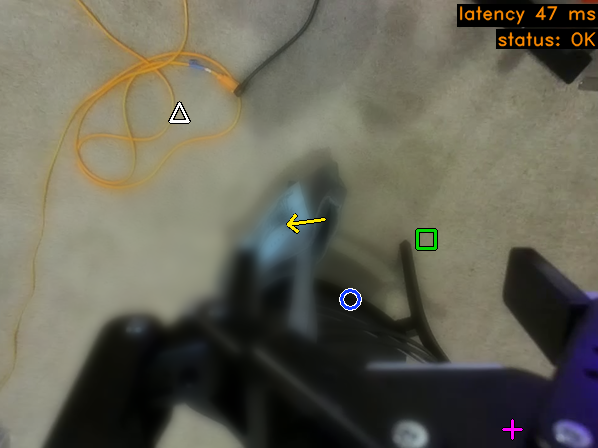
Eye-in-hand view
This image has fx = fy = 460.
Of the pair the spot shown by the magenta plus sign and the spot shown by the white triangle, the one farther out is the spot shown by the white triangle.
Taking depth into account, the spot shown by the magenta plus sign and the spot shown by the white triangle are 1.42 m apart.
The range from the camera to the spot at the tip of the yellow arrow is 0.88 m.
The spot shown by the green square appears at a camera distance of 1.51 m.
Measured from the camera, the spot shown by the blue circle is 1.07 m away.
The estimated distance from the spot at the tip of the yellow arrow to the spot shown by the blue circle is 0.30 m.
